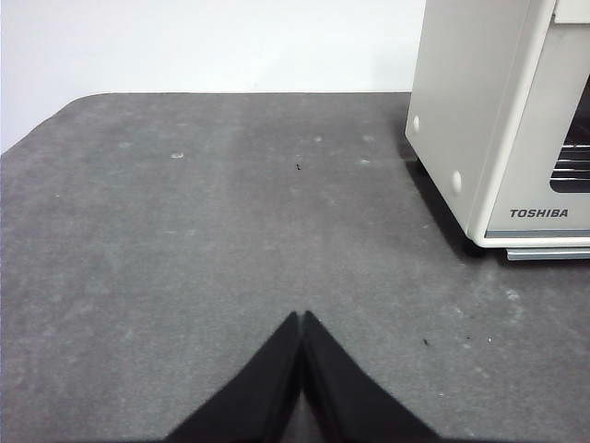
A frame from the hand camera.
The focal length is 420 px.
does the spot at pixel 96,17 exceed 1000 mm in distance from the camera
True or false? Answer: False
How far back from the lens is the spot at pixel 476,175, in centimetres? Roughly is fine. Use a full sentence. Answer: The spot at pixel 476,175 has a depth from the camera of 30 cm.
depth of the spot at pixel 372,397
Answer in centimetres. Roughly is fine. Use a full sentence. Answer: Relative to the camera, the spot at pixel 372,397 sits at a depth of 8 cm.
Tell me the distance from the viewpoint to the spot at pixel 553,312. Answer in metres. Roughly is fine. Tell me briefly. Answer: The depth of the spot at pixel 553,312 is 0.29 m.
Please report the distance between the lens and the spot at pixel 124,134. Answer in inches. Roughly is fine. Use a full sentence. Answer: The distance from the camera to the spot at pixel 124,134 is 22 in.
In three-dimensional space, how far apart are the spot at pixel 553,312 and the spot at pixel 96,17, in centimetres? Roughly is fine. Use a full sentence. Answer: The Euclidean distance from the spot at pixel 553,312 to the spot at pixel 96,17 measures 70 cm.
